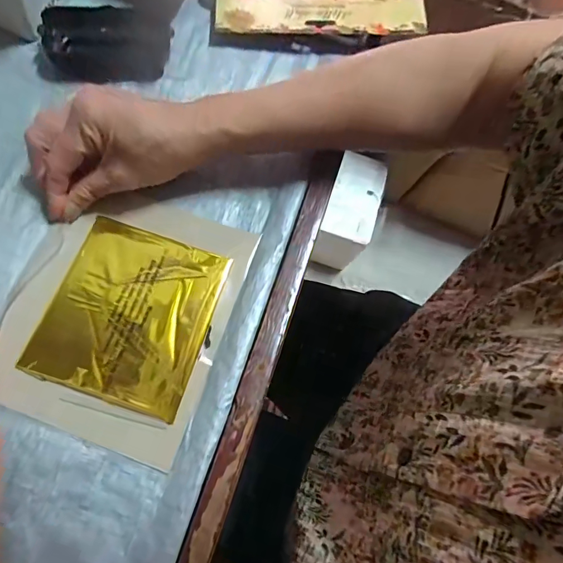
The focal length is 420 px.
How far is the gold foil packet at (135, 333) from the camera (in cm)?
32.7
